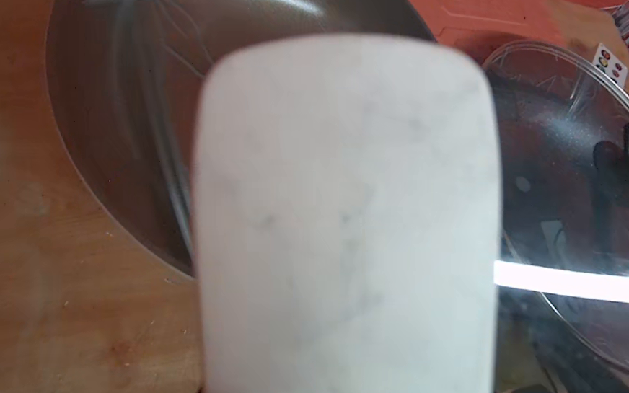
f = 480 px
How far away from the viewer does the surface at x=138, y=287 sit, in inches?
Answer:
13.4 inches.
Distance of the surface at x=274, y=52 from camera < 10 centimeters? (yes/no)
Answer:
Yes.
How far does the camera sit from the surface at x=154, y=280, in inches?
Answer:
13.6 inches.
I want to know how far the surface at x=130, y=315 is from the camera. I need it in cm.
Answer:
33.4 centimeters.
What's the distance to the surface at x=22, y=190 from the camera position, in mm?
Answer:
331 millimeters.
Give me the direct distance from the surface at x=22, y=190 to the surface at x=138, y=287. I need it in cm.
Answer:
9.5 centimeters.
